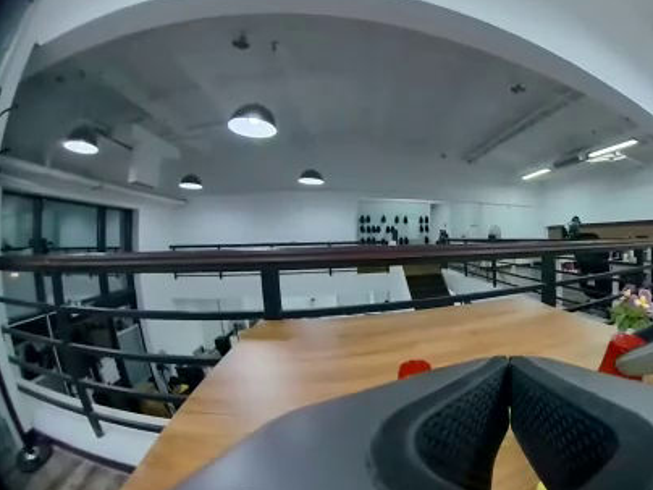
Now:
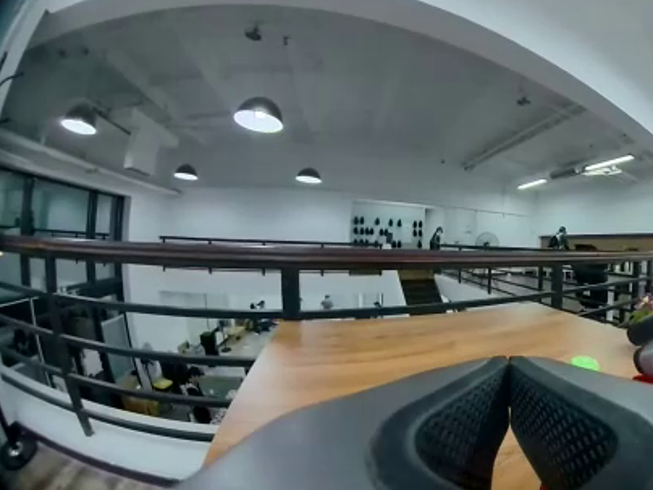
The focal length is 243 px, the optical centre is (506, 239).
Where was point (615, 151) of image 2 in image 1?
[618, 136]
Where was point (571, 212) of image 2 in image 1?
[578, 201]
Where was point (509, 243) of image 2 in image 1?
[515, 234]
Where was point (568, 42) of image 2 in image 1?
[552, 22]
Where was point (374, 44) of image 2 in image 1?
[363, 42]
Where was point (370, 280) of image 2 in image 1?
[378, 277]
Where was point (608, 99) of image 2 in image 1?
[600, 79]
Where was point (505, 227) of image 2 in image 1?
[510, 218]
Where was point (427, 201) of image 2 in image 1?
[432, 196]
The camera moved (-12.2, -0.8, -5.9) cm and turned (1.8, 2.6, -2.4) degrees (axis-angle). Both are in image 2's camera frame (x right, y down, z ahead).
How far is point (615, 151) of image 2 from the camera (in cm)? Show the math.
In image 1: (618, 136)
Lens distortion: too large to triangulate
Depth ≈ 495.3 cm
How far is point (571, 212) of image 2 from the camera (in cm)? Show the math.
In image 1: (578, 201)
Lens distortion: small
Corrected for the turn = (578, 201) rotated by (-1.8, -2.6, 2.4) degrees = (567, 212)
Shift in x = 567 - 571 = -4 px, too small to triangulate
Depth ≈ 573.7 cm
